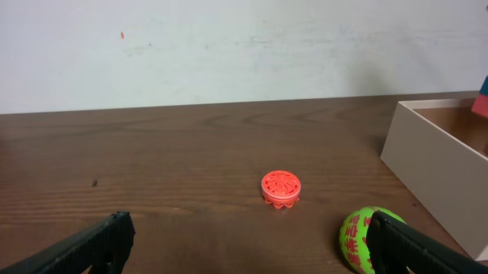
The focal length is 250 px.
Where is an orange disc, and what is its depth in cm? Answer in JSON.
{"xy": [280, 183], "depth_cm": 33.2}
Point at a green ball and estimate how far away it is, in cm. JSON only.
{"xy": [353, 232], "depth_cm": 23.1}
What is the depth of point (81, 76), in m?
0.564
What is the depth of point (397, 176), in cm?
37.0
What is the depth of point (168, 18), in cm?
51.6
